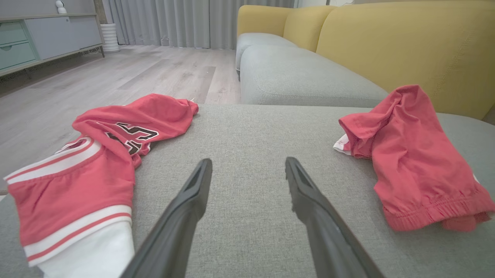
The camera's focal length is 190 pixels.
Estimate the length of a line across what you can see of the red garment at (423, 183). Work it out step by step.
Real size ~ 16.5 cm
Opposite edges: (376, 106), (451, 229)
Size in pixels = sqrt((451 - 376)**2 + (229 - 106)**2) = 144 px
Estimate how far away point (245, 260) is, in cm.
16.9
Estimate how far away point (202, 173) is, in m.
0.09
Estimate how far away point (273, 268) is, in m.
0.17
